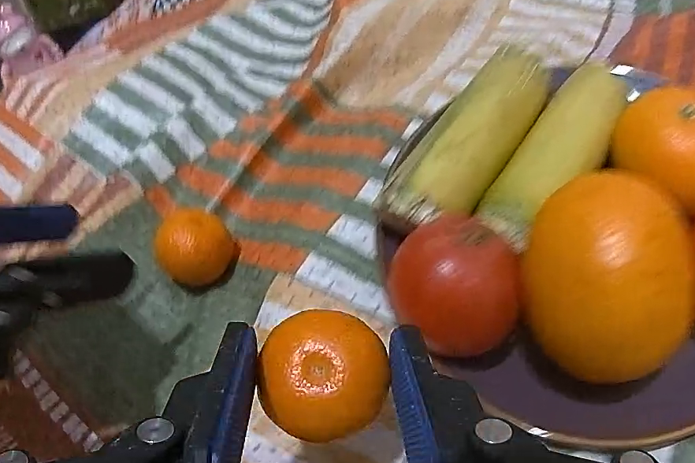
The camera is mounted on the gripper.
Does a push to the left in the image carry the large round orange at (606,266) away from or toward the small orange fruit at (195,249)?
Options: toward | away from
toward
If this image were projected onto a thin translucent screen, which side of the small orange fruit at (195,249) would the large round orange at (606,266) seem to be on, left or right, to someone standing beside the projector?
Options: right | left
right
